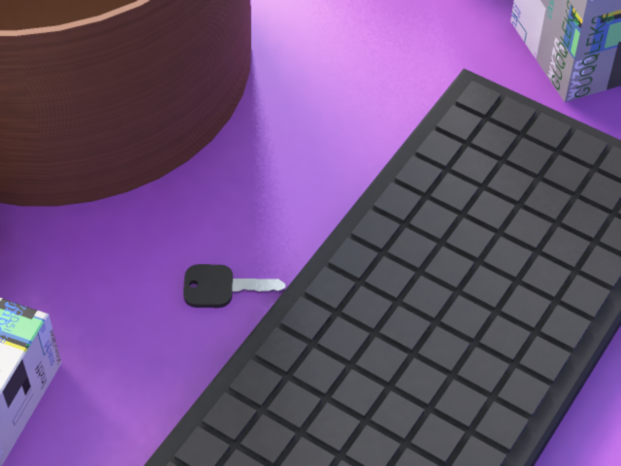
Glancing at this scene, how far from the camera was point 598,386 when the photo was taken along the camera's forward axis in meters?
0.595

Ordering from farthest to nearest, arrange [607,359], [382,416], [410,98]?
[410,98] → [607,359] → [382,416]

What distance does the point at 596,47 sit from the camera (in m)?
0.667

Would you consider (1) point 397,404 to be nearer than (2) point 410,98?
Yes

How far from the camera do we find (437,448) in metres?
0.558

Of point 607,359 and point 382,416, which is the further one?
point 607,359

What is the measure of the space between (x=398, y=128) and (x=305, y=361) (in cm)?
15.2

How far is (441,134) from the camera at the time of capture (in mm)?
658

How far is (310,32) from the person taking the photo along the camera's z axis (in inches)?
28.42

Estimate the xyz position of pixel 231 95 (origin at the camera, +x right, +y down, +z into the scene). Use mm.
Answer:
(-38, -67, 675)

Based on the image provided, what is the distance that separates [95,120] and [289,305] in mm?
118

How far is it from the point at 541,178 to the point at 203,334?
0.173m

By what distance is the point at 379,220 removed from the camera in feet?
2.056

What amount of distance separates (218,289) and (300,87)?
13.0 centimetres

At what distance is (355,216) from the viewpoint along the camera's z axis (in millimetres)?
632

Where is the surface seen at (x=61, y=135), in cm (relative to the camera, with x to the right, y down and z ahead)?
(-11.0, -4.3, 61.3)

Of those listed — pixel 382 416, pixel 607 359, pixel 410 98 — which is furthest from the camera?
pixel 410 98

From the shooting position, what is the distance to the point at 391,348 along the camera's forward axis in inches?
23.08

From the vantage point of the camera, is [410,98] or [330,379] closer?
[330,379]

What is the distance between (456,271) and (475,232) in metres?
0.024

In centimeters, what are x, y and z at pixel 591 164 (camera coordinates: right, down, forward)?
(13.1, -3.2, 64.7)

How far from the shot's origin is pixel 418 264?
612 millimetres

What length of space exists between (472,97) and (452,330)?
13.3 centimetres
